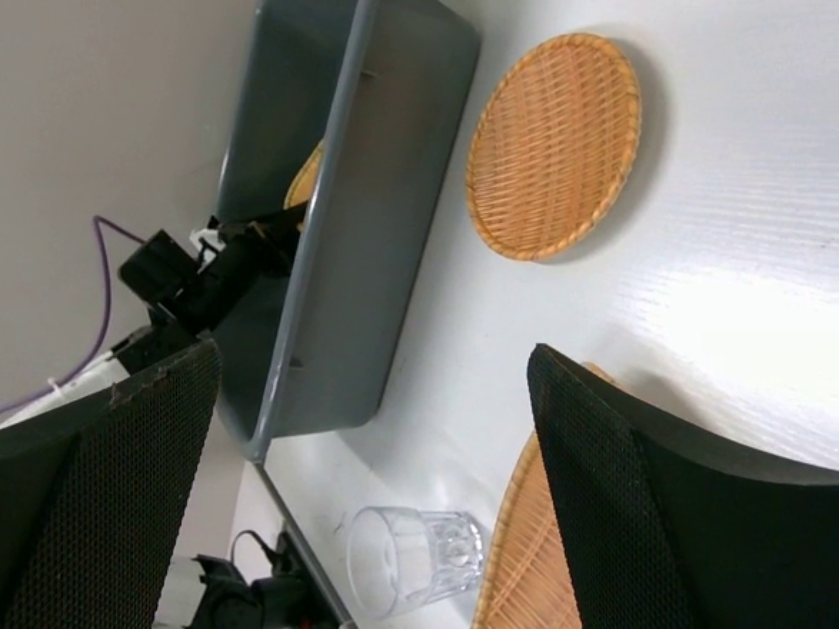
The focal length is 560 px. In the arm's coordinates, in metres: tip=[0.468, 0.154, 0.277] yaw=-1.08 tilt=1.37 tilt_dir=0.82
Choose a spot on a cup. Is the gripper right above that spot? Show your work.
Cup: at (412, 558)
Going straight down, the gripper lands at: (813, 405)
Error right in the image ≈ -0.271 m
Error up in the image ≈ -0.100 m
Image right, in the arm's axes = (cos(yaw), sin(yaw)) = (cos(-1.08), sin(-1.08)) = (0.471, -0.882)
Image up, in the arm's axes = (-sin(yaw), cos(yaw)) = (0.882, 0.471)
Move = error right * image right + error up * image up = -0.271 * (0.471, -0.882) + (-0.100) * (0.882, 0.471) = (-0.216, 0.192) m
New position = tip + move = (0.468, 0.154) + (-0.216, 0.192) = (0.252, 0.346) m
Length of the move = sqrt((-0.216)^2 + 0.192^2) = 0.289 m
Lined up (within 0.02 m)? 0.289 >= 0.02, so no
